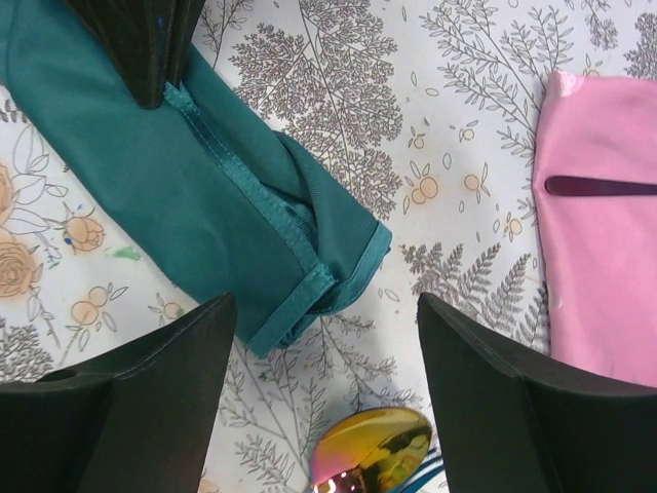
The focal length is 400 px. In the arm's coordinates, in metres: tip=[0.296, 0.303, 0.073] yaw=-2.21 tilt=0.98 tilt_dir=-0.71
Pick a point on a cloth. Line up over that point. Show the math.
Cloth: at (238, 189)
Going straight down, the gripper lands at: (322, 302)
Gap right in the image ≈ -0.035 m
Gap up in the image ≈ 0.047 m
Image right, in the arm's axes = (cos(yaw), sin(yaw)) = (cos(-2.21), sin(-2.21)) = (-0.597, -0.803)
Image up, in the arm's axes = (-sin(yaw), cos(yaw)) = (0.803, -0.597)
Move = gap right × image right + gap up × image up = -0.035 × (-0.597, -0.803) + 0.047 × (0.803, -0.597) = (0.059, 0.000) m
Target = tip + move = (0.296, 0.303) + (0.059, 0.000) = (0.355, 0.303) m
Distance to move = √(0.059² + 0.000²) = 0.059 m
Lined up already (within 0.02 m)? 0.059 ≥ 0.02, so no
